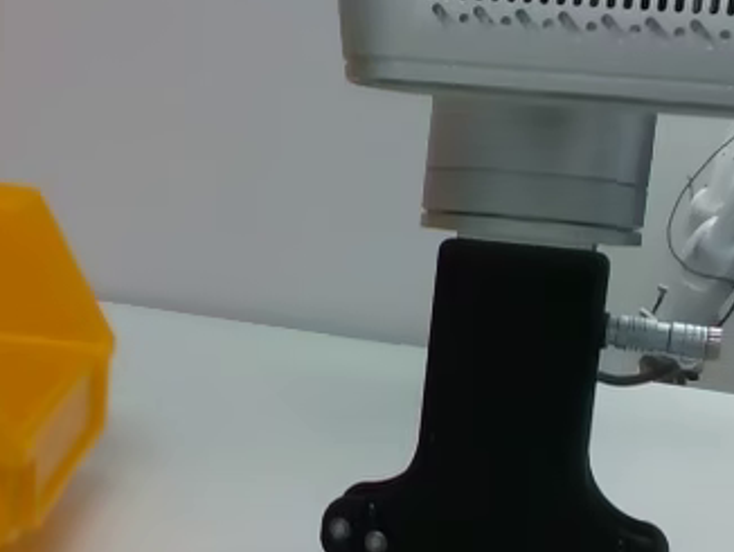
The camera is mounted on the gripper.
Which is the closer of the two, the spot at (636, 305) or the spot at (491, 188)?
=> spot at (491, 188)
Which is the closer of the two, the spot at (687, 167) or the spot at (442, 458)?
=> spot at (442, 458)
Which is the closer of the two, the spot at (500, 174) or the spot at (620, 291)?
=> spot at (500, 174)
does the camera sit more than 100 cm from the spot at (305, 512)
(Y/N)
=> N
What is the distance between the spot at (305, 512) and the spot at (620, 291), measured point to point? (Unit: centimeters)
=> 185
